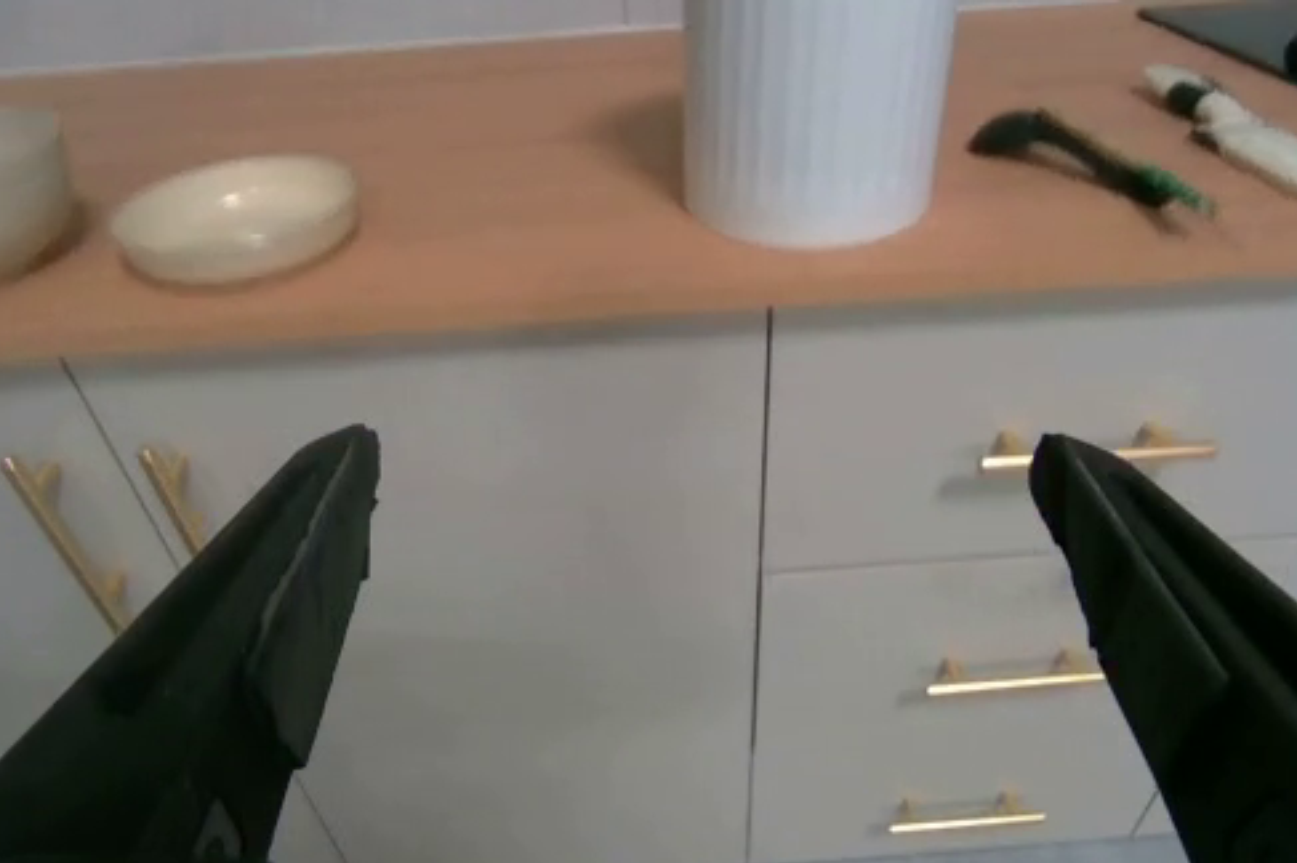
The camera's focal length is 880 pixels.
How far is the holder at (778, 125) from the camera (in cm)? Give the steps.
Physical size ≈ 13.4 cm
Opposite edges: (685, 125), (938, 125)
Size in the image = 938 − 685 = 253 px
Distance = focal length × physical size ÷ size in the image = 880 × 13.4 ÷ 253 = 46.6 cm
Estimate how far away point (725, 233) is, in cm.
49.4
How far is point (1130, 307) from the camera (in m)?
0.490
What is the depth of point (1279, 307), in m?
0.499
